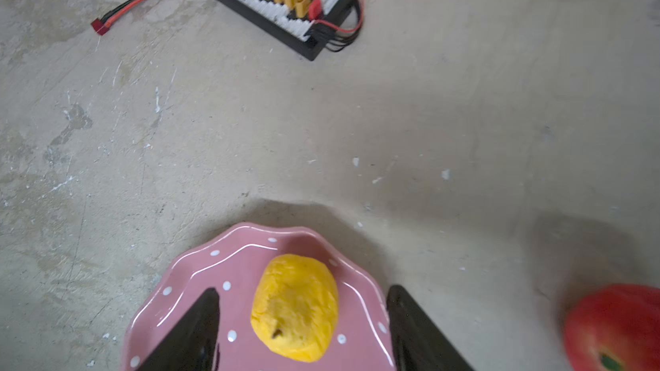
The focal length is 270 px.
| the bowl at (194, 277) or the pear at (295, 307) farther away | bowl |
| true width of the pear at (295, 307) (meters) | 0.051 |
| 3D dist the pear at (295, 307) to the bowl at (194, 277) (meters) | 0.096 |
